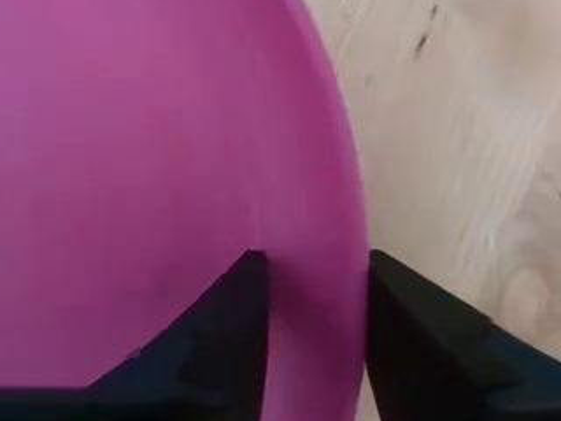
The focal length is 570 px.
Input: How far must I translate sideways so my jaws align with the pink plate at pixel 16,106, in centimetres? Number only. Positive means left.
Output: 5.4
